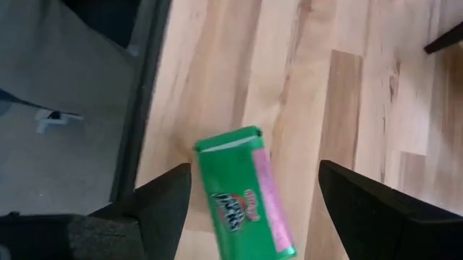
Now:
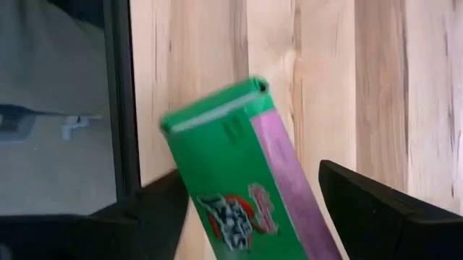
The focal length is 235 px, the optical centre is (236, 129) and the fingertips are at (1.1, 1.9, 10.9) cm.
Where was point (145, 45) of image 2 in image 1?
[167, 74]
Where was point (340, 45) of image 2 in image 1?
[314, 108]
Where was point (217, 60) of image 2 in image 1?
[221, 99]
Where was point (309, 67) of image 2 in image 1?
[289, 119]
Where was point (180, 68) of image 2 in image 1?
[191, 98]
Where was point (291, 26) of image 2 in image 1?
[282, 87]
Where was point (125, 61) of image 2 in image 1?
[148, 83]
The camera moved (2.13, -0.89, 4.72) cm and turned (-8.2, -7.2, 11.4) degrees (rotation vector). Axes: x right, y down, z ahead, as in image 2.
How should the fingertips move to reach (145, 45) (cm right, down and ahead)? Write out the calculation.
Match in image 1: (167, 74)
Lens distortion: small
With the camera's turn undone = (167, 74) rotated by (8.2, 7.2, -11.4) degrees = (183, 52)
Parallax in x = 183 - 145 = 38 px
Pixels from centre = 183 - 236 = -53 px
Depth = (focal length * move right - pixels from centre * move ahead) / parallax = (235 * 2.13 - (-53) * 4.72) / 38 = (500.55 - (-250.16)) / 38 = 750.71 / 38 = 19.8 cm
Right of the camera: about -7.8 cm
Down from the camera: about -7.2 cm
From the fingertips = (right, down, depth) - fingertips = (-7.8, -7.2, 19.8) - (1.1, 1.9, 10.9) = (-8.9, -9.1, 8.9) cm
Between the fingers? no
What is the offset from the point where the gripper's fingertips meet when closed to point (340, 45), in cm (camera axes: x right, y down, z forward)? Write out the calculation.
Match in image 1: (314, 108)
Lens distortion: small
With the camera's turn undone = (314, 108) rotated by (8.2, 7.2, -11.4) degrees = (341, 52)
Parallax in y = 52 - 45 = 7 px, too small to triangulate
Depth: about 19.2 cm
Right of the camera: about 8.6 cm
Down from the camera: about -7.0 cm
From the fingertips = (right, down, depth) - fingertips = (8.6, -7.0, 19.2) - (1.1, 1.9, 10.9) = (7.5, -8.9, 8.3) cm
Between the fingers? no
